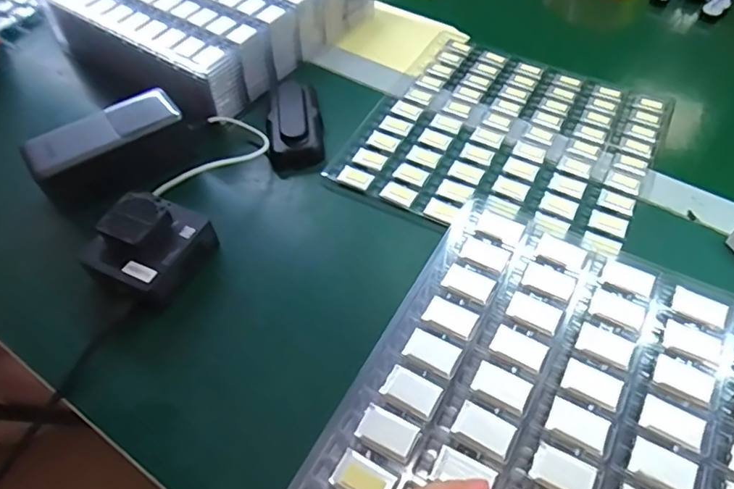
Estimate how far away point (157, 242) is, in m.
0.39
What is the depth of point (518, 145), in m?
0.51
